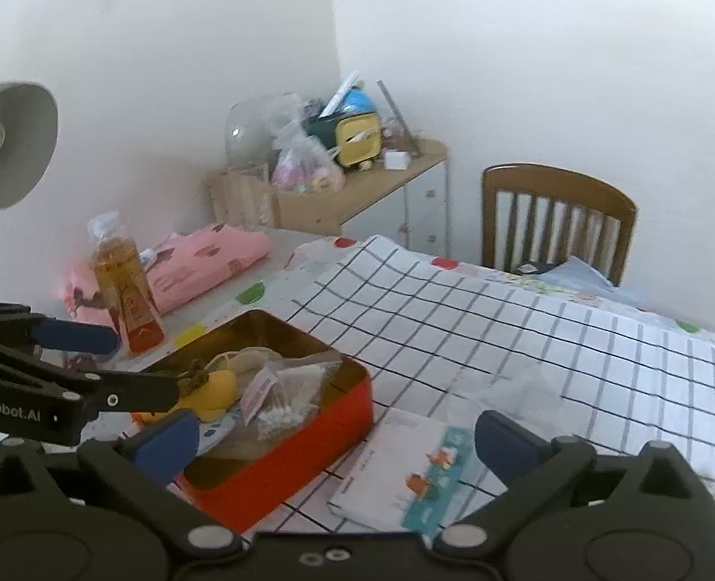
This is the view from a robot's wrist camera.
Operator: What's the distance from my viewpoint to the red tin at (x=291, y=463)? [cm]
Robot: 31.2 centimeters
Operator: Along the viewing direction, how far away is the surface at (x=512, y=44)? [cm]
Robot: 96.2 centimeters
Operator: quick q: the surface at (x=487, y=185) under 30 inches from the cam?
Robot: No
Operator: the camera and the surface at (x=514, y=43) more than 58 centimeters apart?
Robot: Yes
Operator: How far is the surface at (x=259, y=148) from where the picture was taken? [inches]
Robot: 33.6 inches
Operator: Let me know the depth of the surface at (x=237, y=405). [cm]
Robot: 38.3 centimeters
